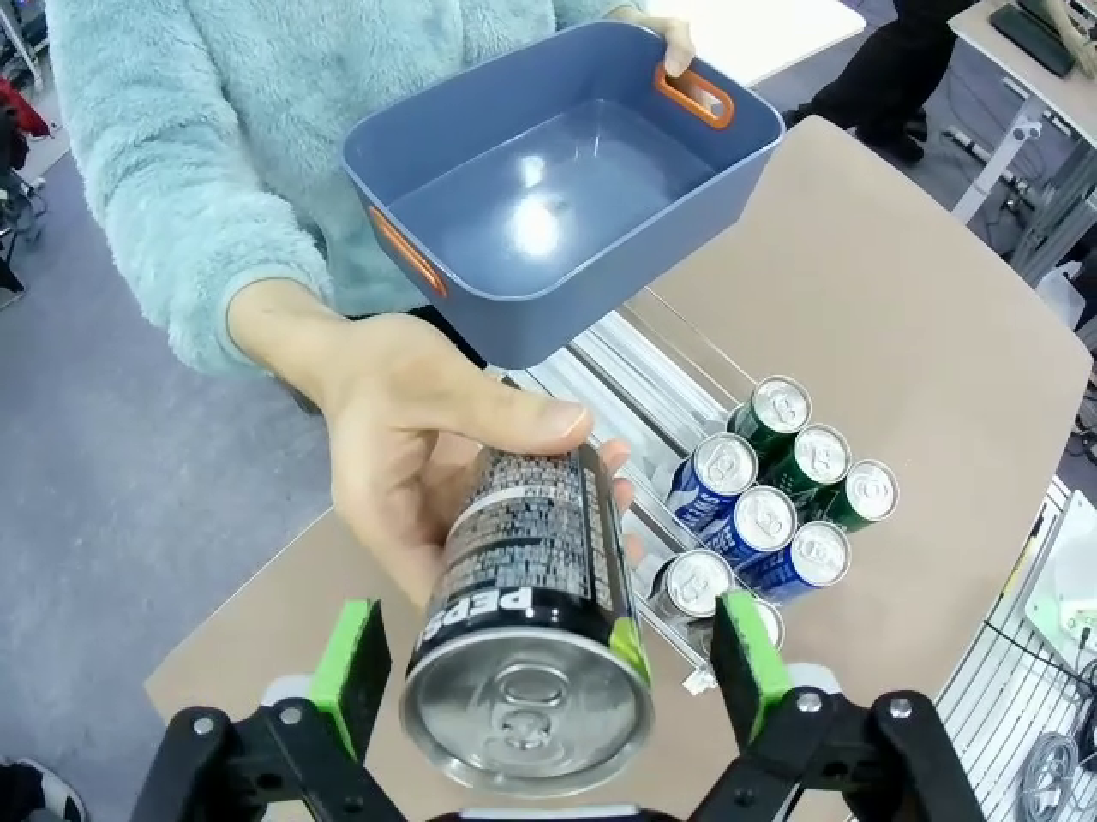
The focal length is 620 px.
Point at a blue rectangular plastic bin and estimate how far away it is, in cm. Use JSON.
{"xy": [539, 184], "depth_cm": 46.4}
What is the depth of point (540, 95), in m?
0.460
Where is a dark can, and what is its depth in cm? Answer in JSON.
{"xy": [767, 420], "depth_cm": 48.1}
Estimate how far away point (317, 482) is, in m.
1.514
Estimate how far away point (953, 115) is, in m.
2.243
